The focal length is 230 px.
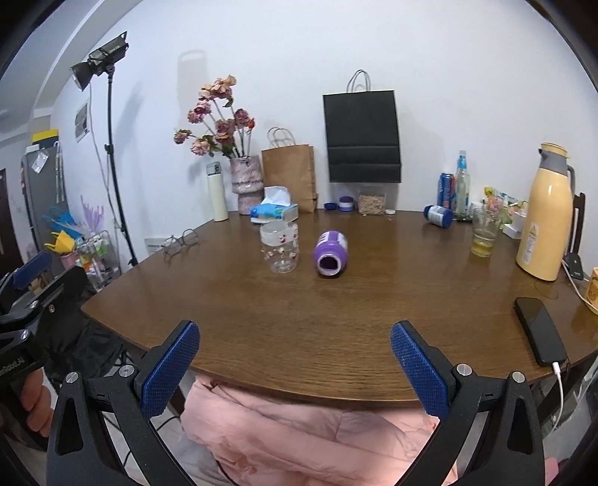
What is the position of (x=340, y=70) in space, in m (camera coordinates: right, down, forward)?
(0.173, -0.708, 0.664)

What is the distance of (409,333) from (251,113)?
100.5 cm

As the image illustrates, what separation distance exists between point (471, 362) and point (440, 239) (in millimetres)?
441

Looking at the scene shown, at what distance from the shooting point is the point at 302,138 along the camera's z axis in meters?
0.831

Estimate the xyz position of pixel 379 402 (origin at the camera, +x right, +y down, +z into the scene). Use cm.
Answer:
(8.6, 15.2, 18.9)

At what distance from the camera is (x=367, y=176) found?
71.4 centimetres

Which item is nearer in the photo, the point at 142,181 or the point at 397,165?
the point at 397,165

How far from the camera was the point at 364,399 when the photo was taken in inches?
7.60

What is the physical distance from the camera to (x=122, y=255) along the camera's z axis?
1.491m

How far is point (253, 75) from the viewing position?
0.751 meters

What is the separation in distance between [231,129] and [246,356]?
74.8cm

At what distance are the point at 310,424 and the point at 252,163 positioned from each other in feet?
2.798

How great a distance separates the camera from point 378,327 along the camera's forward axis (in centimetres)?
29.0

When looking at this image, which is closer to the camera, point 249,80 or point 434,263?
point 434,263

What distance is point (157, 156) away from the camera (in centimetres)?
104.2

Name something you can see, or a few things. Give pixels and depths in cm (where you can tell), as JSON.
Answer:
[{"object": "glass jar", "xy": [279, 247]}, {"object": "wooden table", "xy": [299, 322], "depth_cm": 31.9}, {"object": "phone", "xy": [540, 331]}, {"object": "tipped purple cup", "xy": [331, 252], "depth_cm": 40.0}]

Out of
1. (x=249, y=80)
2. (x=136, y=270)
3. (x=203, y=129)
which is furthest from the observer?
(x=203, y=129)

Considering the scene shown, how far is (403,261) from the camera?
0.458 m
